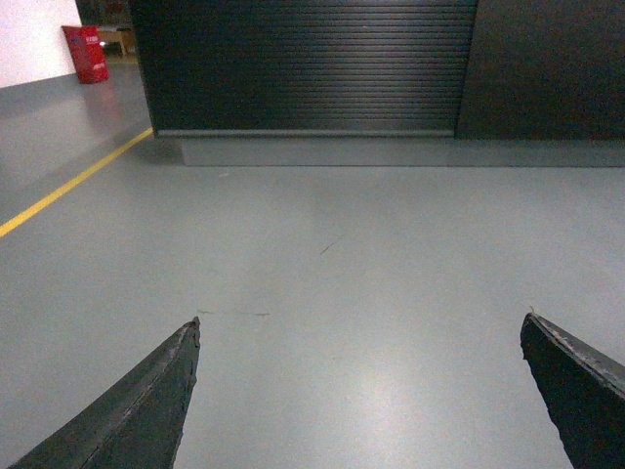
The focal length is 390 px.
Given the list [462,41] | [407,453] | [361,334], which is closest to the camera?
[407,453]

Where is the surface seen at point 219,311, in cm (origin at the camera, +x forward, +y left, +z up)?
(97.5, 25.0, -16.6)

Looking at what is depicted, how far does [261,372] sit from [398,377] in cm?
28.3

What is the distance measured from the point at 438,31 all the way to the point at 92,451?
6.094 ft

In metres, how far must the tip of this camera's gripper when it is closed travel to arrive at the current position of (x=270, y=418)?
0.71

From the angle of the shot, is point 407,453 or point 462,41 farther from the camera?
point 462,41

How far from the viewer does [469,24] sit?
61.67 inches

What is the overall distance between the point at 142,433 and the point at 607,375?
88 mm

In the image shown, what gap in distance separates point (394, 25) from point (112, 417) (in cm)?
182.2

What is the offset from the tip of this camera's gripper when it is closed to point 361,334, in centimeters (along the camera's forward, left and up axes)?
(80.4, -8.5, -18.5)

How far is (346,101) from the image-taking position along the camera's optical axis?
5.695 ft

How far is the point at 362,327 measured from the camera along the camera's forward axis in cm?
92.3

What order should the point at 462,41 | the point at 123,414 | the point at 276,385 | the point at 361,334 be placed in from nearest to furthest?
the point at 123,414 → the point at 276,385 → the point at 361,334 → the point at 462,41

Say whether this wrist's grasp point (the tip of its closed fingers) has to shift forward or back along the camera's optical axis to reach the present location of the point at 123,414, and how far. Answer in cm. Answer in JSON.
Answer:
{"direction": "back", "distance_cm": 3.2}

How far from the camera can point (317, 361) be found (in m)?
0.84

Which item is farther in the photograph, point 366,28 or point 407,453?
point 366,28

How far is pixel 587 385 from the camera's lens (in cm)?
7.6

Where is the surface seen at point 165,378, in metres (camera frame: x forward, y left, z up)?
(0.080, 0.031, -0.027)

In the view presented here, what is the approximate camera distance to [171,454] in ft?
0.28

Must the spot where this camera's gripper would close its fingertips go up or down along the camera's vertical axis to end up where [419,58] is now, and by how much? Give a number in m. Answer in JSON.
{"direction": "up", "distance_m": 0.805}

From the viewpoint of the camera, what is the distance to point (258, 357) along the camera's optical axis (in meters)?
0.85

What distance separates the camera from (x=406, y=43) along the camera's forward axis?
5.352ft

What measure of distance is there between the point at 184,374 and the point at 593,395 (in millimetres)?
83

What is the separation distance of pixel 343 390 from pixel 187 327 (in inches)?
29.21

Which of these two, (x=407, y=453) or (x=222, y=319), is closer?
(x=407, y=453)

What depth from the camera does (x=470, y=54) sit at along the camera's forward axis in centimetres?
158.6

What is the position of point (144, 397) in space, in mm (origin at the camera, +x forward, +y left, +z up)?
(74, 33, -29)
